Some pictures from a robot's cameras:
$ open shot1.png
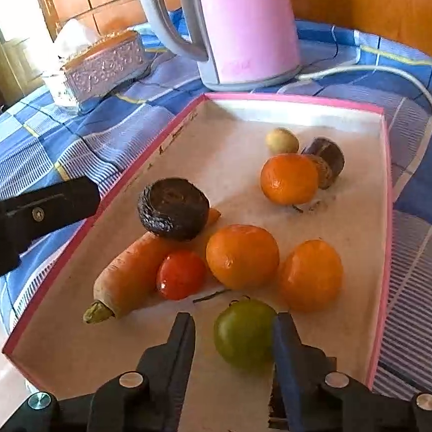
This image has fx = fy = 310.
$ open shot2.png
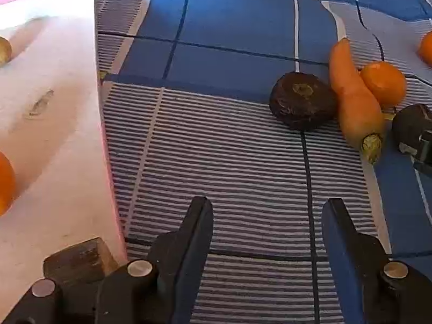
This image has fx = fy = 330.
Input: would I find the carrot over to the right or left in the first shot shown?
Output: Left.
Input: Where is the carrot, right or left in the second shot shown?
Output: Right.
